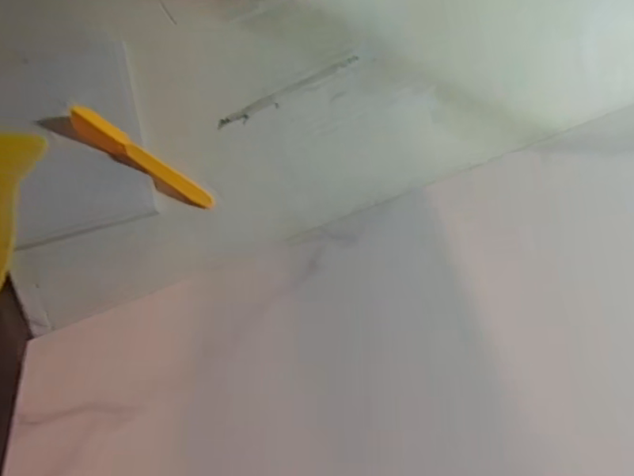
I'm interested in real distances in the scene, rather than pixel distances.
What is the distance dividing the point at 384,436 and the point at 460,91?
0.861 feet

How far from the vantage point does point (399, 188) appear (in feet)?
1.469

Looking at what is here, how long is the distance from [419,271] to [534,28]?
0.754 ft

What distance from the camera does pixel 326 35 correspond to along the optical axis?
1.610ft

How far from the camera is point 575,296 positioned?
0.376 meters

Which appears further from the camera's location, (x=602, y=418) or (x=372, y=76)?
(x=372, y=76)

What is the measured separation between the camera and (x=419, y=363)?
1.232 ft

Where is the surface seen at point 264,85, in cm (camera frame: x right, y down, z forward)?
(-4.1, -12.0, 47.9)

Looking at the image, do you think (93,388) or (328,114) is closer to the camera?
(93,388)

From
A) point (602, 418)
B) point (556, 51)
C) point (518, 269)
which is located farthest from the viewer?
point (556, 51)

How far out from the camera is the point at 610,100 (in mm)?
462

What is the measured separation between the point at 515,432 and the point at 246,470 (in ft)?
0.516

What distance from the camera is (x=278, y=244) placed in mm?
423

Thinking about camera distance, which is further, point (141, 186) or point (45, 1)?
point (45, 1)

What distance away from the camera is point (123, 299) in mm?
424

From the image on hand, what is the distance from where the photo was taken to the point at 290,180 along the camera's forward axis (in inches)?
17.78

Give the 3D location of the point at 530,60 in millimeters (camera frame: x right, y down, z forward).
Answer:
(164, -137, 476)

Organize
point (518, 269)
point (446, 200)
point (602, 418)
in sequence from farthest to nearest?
1. point (446, 200)
2. point (518, 269)
3. point (602, 418)

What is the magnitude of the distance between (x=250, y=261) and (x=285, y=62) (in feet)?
0.559

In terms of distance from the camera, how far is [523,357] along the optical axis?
37.3 cm

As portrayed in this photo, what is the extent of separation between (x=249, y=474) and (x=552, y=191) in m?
0.264

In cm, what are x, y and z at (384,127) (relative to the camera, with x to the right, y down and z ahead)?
(5.1, -8.4, 46.5)

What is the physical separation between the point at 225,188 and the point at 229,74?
0.314 feet
